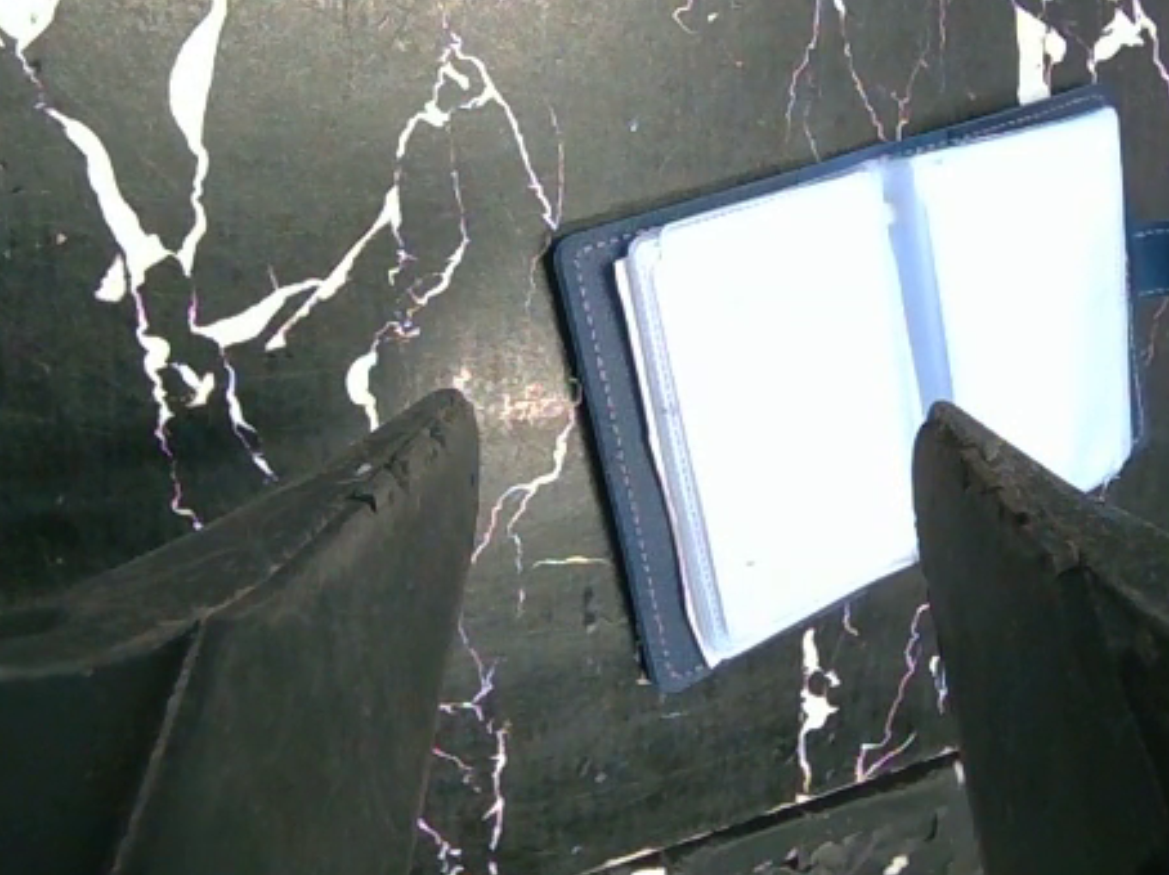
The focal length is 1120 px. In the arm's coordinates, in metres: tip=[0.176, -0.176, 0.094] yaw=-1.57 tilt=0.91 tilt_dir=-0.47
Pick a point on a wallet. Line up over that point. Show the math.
Wallet: at (915, 274)
Spot straight below the gripper: (487, 346)
Error right in the image ≈ 0.096 m
Error up in the image ≈ 0.012 m
Image right, in the arm's axes = (cos(yaw), sin(yaw)) = (cos(-1.57), sin(-1.57)) = (0.001, -1.000)
Image up, in the arm's axes = (-sin(yaw), cos(yaw)) = (1.000, 0.001)
Move = error right * image right + error up * image up = 0.096 * (0.001, -1.000) + 0.012 * (1.000, 0.001) = (0.012, -0.096) m
Goal = tip + move = (0.176, -0.176) + (0.012, -0.096) = (0.188, -0.272) m
Length of the move = sqrt(0.012^2 + (-0.096)^2) = 0.097 m
Already lined up (within 0.02 m)? 0.097 >= 0.02, so no
